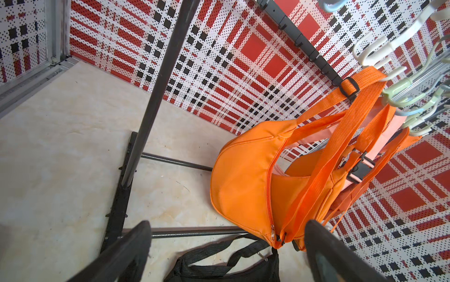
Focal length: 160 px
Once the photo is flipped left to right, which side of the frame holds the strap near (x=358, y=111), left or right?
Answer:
left
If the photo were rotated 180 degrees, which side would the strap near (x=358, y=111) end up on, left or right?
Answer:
left
